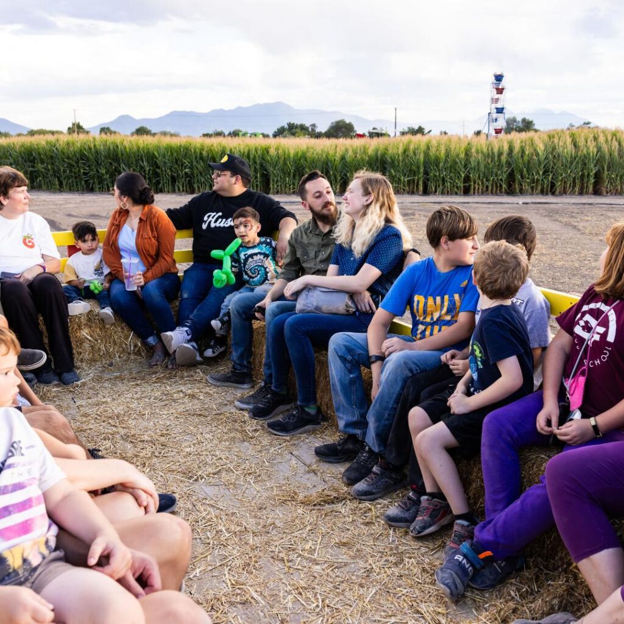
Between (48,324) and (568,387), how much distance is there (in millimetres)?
3601

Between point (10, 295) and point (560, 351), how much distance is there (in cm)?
365

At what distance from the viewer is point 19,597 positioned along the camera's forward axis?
52.7 inches

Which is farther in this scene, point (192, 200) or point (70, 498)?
point (192, 200)

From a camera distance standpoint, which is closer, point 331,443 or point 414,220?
point 331,443

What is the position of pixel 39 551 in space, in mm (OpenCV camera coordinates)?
(-641, 564, 1525)

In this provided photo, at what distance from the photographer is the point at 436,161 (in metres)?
16.6

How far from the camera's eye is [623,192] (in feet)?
54.4

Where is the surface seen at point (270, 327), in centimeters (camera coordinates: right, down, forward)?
(-26, 10, 400)

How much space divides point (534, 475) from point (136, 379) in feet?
10.2

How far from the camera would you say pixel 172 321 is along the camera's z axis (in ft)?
16.3

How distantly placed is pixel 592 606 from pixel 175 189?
1737 cm

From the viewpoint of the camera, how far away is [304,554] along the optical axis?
266 cm

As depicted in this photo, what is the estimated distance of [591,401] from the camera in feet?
7.86

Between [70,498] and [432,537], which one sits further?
[432,537]

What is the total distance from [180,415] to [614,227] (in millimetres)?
2770

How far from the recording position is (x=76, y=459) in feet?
6.17

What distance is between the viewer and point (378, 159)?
17000 mm

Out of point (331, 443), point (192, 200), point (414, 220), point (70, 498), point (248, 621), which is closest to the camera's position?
point (70, 498)

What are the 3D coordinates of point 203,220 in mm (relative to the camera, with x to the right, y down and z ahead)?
(-866, -734, 5191)

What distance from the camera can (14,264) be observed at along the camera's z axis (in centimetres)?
470

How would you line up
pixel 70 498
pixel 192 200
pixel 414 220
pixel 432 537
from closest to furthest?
pixel 70 498
pixel 432 537
pixel 192 200
pixel 414 220

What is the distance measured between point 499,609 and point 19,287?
3.73m
